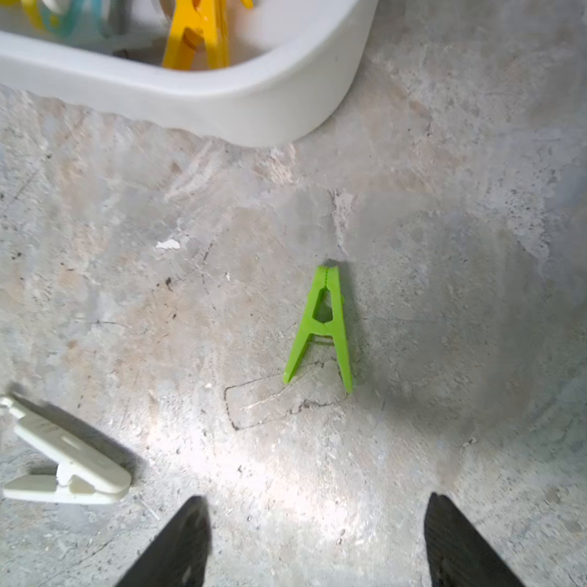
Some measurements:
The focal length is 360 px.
To hide the white clothespin near (90, 482), which half of the photo should you cover, the right or left?
a. right
b. left
b
If the items were numbered upward starting from the bottom of the picture, which of the white clothespin near (90, 482) or the green clothespin near (326, 275) gets the larger number?
a. the green clothespin
b. the white clothespin
a
Sorting by position in the frame with the highest in the image listed first, which of the green clothespin near (326, 275) or the yellow clothespin near (185, 30) comes first?
a. the green clothespin
b. the yellow clothespin
b
In the camera image, the white clothespin near (90, 482) is present on which side of the green clothespin near (326, 275): left or right?
a. right
b. left
b
If a robot that mixes up left and right were told to grab the one on the right in this view, which of the green clothespin near (326, 275) or the yellow clothespin near (185, 30) would it grab?
a. the yellow clothespin
b. the green clothespin
a
